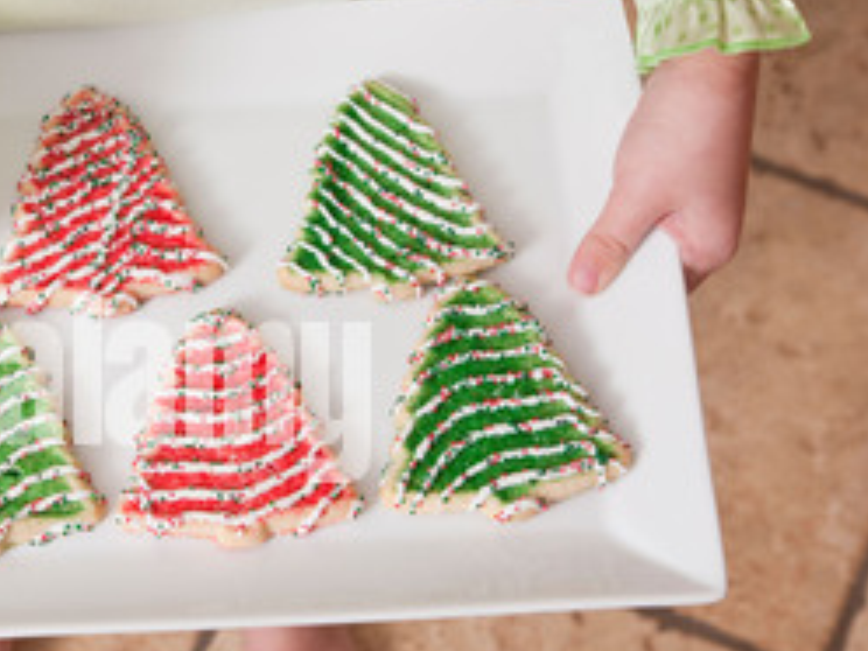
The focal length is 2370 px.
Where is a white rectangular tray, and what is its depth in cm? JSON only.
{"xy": [232, 138], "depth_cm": 78.7}
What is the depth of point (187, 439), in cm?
75.2
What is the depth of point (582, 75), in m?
0.786
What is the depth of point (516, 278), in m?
0.765
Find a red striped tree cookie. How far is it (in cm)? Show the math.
Pixel: (232, 446)
Endpoints: (190, 327), (267, 537)
Span in the image = √((267 - 190)² + (537 - 327)²) = 224 px
Physical span ≈ 7.0 cm
Distance from the camera = focal length · physical span / span in the image = 2370 · 7.0 / 224 = 74.1 cm
